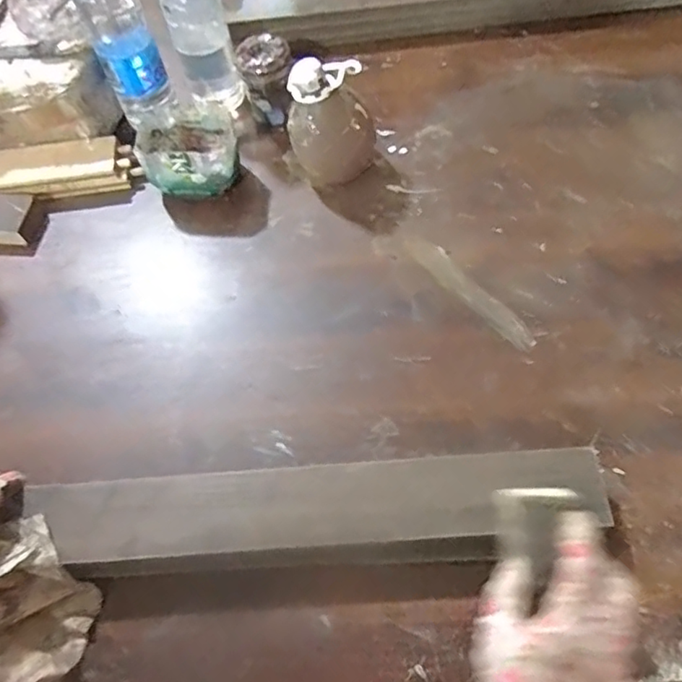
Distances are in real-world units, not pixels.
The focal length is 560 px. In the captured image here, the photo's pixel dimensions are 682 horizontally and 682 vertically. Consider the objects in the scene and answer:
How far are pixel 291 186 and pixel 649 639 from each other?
54.3 cm

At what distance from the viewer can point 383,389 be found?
1.685ft

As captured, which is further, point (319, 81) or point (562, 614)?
point (319, 81)

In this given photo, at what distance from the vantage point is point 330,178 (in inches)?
24.46

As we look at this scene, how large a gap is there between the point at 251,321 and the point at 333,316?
8.4 centimetres

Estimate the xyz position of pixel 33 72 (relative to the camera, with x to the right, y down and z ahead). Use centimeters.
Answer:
(-32.4, -28.3, 61.3)

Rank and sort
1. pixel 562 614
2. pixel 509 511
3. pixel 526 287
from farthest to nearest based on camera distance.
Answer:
pixel 526 287, pixel 509 511, pixel 562 614

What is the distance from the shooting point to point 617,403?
499 mm

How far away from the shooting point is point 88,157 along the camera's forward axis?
65.1 cm

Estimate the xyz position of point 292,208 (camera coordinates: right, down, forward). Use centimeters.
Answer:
(-5.3, -14.6, 62.6)

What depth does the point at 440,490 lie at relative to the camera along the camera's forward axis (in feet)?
1.408

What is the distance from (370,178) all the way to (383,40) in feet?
0.715

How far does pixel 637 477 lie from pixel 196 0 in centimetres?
63.9

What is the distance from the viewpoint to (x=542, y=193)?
0.612 meters

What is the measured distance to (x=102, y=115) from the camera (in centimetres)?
64.9

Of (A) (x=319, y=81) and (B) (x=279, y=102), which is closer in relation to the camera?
(A) (x=319, y=81)

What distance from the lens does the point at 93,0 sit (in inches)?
22.73

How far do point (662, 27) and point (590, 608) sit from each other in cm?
72.6

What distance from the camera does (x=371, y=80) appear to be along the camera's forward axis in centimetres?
69.1

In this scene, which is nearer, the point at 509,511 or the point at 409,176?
the point at 509,511

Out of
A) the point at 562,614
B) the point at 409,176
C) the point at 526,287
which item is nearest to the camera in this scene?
the point at 562,614

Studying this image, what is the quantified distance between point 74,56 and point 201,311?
313 mm

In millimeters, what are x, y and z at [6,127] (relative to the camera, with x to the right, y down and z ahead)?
(-371, -237, 644)
